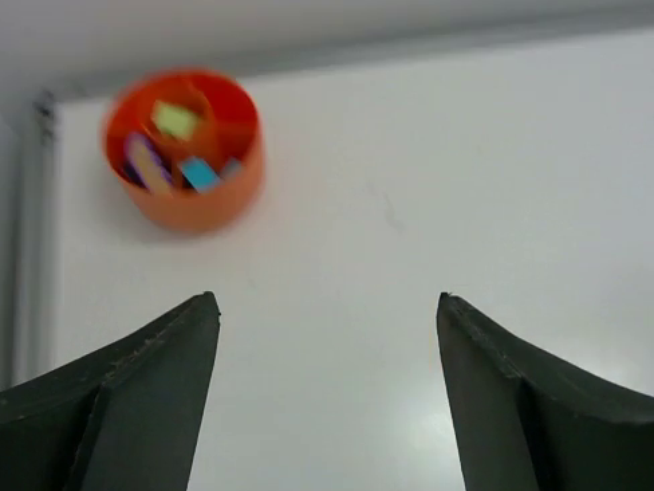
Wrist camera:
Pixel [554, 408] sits 6.8 cm from the camera.
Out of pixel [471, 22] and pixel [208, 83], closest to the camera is pixel [208, 83].
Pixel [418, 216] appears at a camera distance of 57.4 cm.
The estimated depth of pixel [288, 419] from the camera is 48.2 cm.
